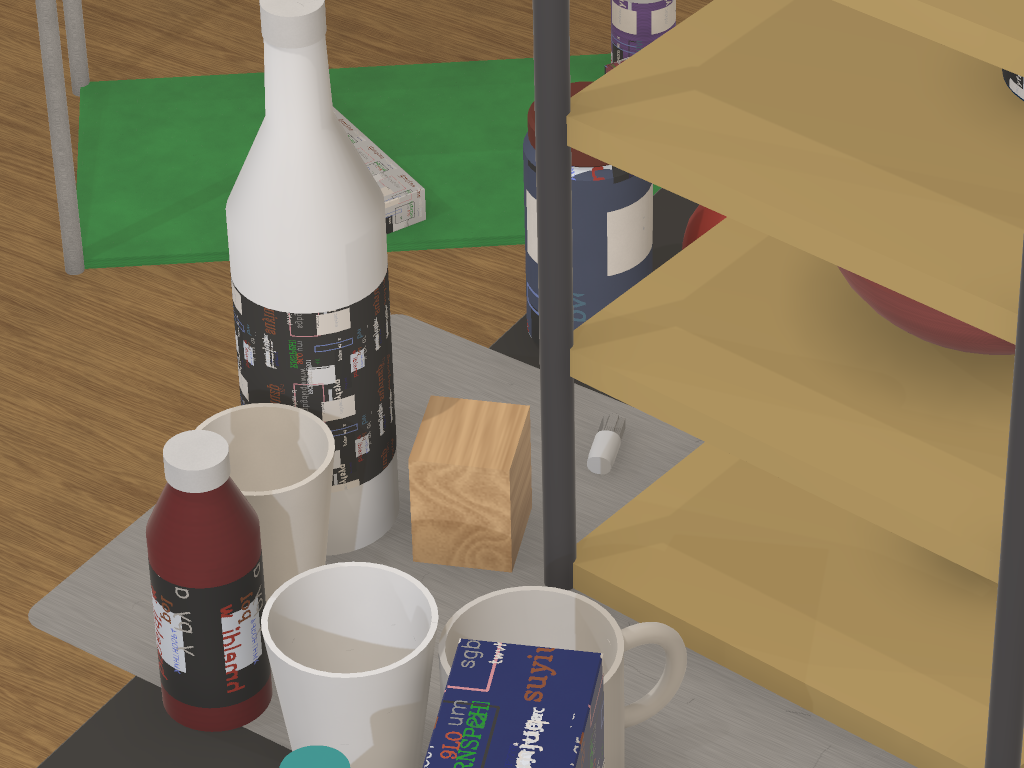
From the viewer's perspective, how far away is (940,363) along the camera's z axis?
5.911 feet

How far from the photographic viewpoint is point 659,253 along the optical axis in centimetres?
213.0

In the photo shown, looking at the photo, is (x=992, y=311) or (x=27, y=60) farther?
(x=27, y=60)

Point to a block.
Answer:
(470, 483)

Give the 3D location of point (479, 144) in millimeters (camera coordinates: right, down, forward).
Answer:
(-31, -227, 3658)

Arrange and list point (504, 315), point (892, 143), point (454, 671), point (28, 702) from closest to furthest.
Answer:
point (454, 671) → point (892, 143) → point (28, 702) → point (504, 315)

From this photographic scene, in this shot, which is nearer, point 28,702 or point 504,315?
point 28,702

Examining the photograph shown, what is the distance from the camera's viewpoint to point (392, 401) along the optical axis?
6.264ft

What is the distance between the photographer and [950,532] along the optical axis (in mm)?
1704

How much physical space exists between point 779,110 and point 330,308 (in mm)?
246

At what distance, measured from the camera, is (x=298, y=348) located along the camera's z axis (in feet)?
6.072

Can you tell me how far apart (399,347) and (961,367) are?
1.245ft

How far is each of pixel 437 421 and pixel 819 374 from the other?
0.698ft

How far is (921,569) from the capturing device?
188.7 cm

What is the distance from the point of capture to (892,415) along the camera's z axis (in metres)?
1.771

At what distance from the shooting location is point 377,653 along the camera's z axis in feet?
5.903

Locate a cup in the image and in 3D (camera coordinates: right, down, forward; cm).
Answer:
[353, 639], at (-7.4, 11.9, 179.7)

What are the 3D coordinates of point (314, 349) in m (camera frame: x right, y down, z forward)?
(-0.095, -0.017, 1.851)

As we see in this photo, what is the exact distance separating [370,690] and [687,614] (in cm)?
20.4
